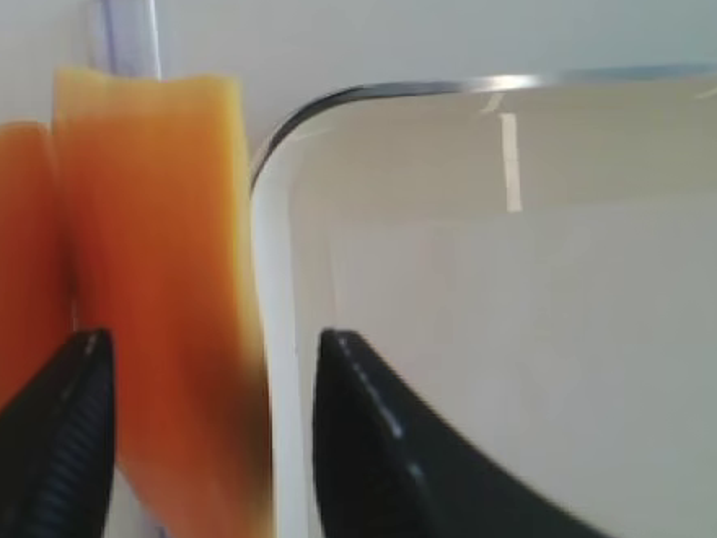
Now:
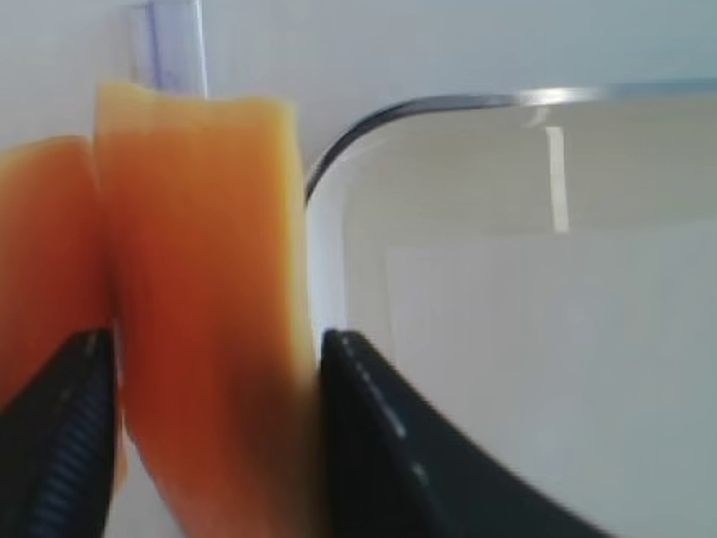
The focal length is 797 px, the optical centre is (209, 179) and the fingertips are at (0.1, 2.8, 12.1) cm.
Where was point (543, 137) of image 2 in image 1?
[496, 123]
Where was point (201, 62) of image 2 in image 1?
[154, 53]
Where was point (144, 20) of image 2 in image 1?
[100, 13]
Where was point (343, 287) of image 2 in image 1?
[290, 268]
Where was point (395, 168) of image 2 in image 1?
[341, 153]
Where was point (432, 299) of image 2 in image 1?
[377, 278]
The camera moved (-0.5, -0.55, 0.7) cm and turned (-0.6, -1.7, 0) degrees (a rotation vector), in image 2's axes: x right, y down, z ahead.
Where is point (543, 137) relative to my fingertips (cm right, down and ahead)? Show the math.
In image 1: (496, 123)
Lens distortion: small
Corrected for the turn = (496, 123) rotated by (0.6, 1.7, 0) degrees = (523, 114)
Shift in y = 114 - 137 = -23 px
Pixels from centre = 114 - 179 = -65 px
Depth = (focal length * move down - pixels from centre * move ahead) / shift = (797 * (-0.55) - (-65) * 0.7) / (-23) = (-438.35 - (-45.5)) / (-23) = -392.85 / (-23) = 17.1 cm
Right of the camera = (x - centre x) * depth / focal length = (543 - 209) * 17.1 / 797 = 7.2 cm
Down from the camera = (y - centre y) * depth / focal length = (137 - 179) * 17.1 / 797 = -0.9 cm
Offset = (right, down, depth) - fingertips = (7.2, -0.9, 17.1) - (0.1, 2.8, 12.1) = (7.1, -3.7, 5.0) cm
Would closing now pinch that exact spot? no
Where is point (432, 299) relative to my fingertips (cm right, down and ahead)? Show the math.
In image 1: (377, 278)
Lens distortion: small
Corrected for the turn = (377, 278) rotated by (0.6, 1.7, 0) degrees = (402, 270)
Shift in x = 402 - 432 = -30 px
Pixels from centre = 402 - 209 = 193 px
Depth = (focal length * move right - pixels from centre * move ahead) / shift = (797 * (-0.5) - 193 * 0.7) / (-30) = (-398.5 - 135.1) / (-30) = -533.6 / (-30) = 17.8 cm
Right of the camera = (x - centre x) * depth / focal length = (432 - 209) * 17.8 / 797 = 5.0 cm
Down from the camera = (y - centre y) * depth / focal length = (299 - 179) * 17.8 / 797 = 2.7 cm
Offset = (right, down, depth) - fingertips = (5.0, 2.7, 17.8) - (0.1, 2.8, 12.1) = (4.9, -0.1, 5.7) cm
Would closing now pinch that exact spot? no
